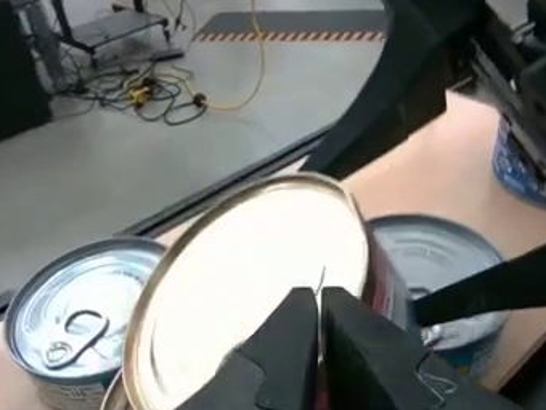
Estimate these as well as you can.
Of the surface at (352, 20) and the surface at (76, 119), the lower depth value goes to the surface at (76, 119).
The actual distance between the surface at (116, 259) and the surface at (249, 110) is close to 2.11 meters.
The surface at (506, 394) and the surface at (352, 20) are 3.08 meters apart.
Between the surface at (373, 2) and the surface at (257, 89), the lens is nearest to the surface at (257, 89).
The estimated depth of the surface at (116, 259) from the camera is 0.27 meters.
